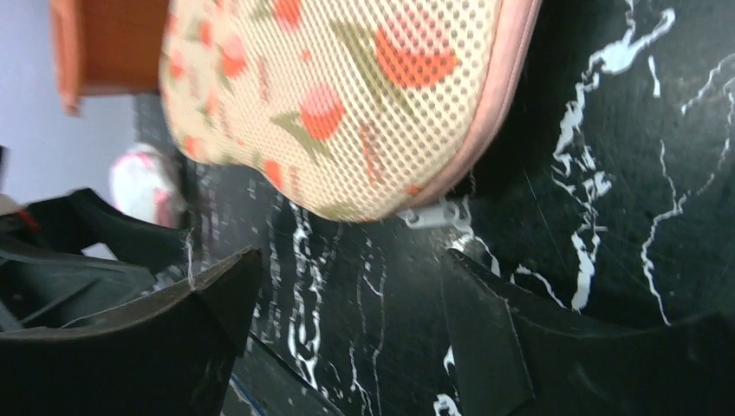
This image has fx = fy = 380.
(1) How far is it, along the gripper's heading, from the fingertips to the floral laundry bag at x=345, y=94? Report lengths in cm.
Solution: About 3.6 centimeters.
